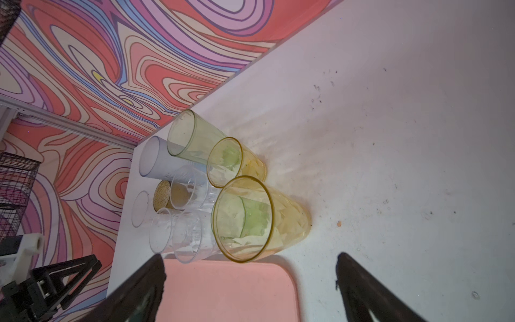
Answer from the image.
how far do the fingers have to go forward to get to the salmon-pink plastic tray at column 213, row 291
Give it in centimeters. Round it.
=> 15 cm
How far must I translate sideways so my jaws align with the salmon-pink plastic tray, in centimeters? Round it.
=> left 6 cm
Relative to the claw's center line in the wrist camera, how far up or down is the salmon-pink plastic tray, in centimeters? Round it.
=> down 29 cm
